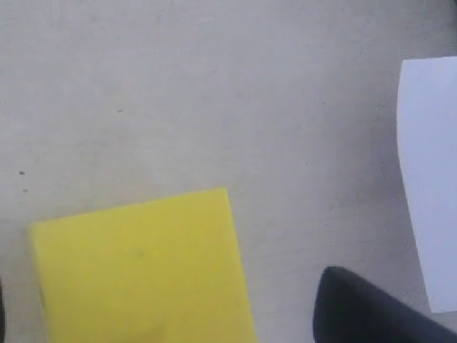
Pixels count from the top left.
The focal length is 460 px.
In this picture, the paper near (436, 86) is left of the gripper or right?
right
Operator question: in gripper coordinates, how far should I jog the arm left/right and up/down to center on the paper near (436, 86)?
12.1 cm to the right, 4.8 cm up
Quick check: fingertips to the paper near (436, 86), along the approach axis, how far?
10.2 cm
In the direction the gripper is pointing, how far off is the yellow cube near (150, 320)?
0.7 cm
